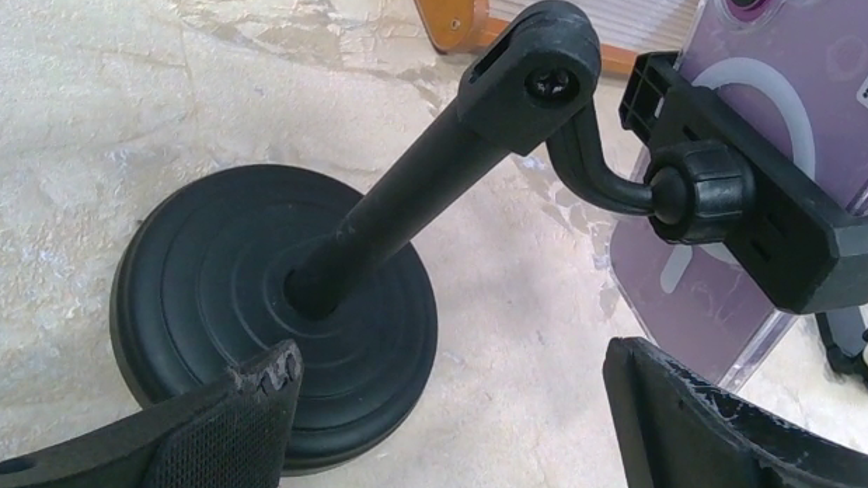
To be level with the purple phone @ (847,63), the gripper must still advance 3.6 cm.
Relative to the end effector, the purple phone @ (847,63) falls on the right.
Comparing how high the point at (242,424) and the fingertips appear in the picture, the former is lower.
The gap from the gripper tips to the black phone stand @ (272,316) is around 8.0 cm.
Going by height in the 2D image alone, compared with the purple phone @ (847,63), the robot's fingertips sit lower.
